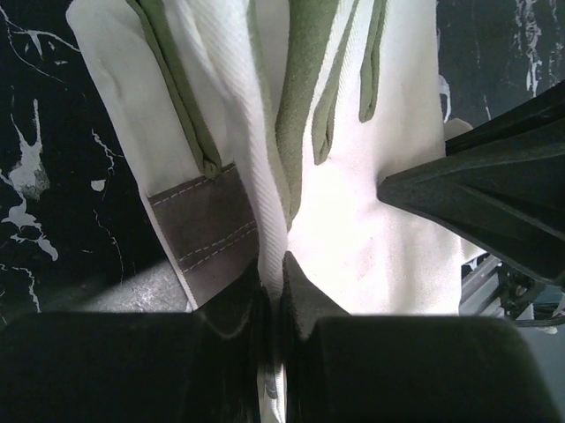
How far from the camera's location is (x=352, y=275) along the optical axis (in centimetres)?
17.2

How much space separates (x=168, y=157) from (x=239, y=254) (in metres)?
0.062

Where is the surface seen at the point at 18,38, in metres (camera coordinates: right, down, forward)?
(-0.095, -0.066, 0.127)

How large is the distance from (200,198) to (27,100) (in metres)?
0.078

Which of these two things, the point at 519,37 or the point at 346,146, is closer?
the point at 346,146

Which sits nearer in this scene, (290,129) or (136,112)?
(290,129)

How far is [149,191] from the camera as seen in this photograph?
0.155 metres

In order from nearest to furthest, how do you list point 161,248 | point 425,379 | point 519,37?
point 425,379 → point 161,248 → point 519,37

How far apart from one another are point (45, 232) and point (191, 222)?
0.197 feet

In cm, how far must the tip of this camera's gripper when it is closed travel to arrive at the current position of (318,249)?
2.3

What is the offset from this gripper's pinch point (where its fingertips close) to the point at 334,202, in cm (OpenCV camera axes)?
(2.7, -2.4, 0.6)

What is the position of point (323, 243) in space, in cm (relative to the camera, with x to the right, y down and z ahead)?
(2.2, 1.3, 16.0)

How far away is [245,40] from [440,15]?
22.7 centimetres

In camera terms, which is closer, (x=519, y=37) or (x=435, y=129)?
(x=435, y=129)

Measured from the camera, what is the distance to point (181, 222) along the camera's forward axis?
0.165m

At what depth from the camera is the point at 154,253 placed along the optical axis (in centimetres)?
16.6

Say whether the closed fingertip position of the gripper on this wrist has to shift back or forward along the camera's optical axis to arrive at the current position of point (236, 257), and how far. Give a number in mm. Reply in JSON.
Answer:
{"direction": "forward", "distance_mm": 33}

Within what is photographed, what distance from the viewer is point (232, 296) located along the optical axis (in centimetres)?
9.2

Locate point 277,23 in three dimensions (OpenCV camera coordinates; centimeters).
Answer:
(0.1, -7.7, 13.7)

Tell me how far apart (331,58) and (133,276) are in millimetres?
127

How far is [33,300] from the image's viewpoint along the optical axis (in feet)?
0.470

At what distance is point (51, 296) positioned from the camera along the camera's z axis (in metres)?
0.146

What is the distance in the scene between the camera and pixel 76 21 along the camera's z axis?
12.8 centimetres

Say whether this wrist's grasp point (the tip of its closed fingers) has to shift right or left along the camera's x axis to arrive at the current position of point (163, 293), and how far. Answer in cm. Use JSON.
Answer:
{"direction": "left", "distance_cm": 5.5}

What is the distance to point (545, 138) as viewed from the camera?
114 mm

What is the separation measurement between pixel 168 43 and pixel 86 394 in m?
0.146

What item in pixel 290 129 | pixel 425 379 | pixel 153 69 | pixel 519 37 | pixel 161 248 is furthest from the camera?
pixel 519 37
